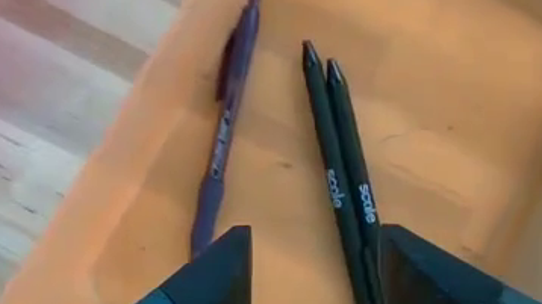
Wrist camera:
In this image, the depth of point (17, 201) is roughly 9.4 inches.
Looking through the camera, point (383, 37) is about 10.0 inches away.
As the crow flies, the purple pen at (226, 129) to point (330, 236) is 2.9 inches.
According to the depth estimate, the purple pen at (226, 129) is 9.3 inches from the camera.
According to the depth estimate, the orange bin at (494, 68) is 10.1 inches from the camera.
